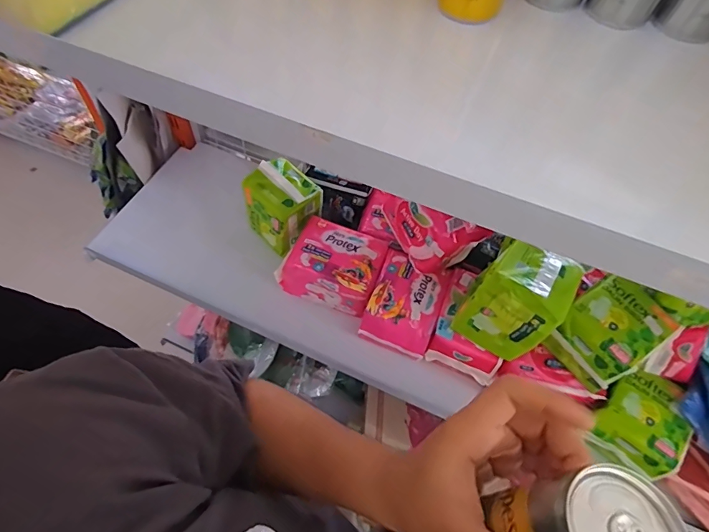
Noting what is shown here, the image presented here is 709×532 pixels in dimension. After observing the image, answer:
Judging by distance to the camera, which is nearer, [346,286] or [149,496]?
[149,496]

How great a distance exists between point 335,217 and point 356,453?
1.480 ft

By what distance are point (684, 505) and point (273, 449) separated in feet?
1.711

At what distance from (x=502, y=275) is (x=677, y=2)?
0.266 meters

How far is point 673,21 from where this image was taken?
1.174 ft

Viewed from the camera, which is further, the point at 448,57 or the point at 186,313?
the point at 186,313

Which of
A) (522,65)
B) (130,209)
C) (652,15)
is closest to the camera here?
(652,15)

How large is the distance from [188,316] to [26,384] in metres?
0.822

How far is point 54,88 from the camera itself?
168.4cm

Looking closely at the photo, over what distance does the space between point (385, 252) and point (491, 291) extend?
0.569 ft

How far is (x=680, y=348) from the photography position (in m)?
0.528

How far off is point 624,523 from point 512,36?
1.296ft

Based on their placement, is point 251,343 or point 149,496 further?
point 251,343

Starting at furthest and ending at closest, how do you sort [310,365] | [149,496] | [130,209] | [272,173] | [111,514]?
[310,365], [130,209], [272,173], [149,496], [111,514]

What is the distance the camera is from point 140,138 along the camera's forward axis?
0.707 metres

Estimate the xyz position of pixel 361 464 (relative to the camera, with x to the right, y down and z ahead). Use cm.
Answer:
(0.4, 13.6, 28.6)

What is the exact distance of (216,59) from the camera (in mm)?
407

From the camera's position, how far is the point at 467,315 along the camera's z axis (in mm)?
510

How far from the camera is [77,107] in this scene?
1.732m

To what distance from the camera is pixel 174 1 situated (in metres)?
0.360

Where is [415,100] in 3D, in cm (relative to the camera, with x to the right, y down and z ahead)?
(6.8, -18.7, 47.5)

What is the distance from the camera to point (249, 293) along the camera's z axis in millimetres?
773

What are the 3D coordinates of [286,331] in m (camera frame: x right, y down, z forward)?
(-0.130, 0.124, 0.781)
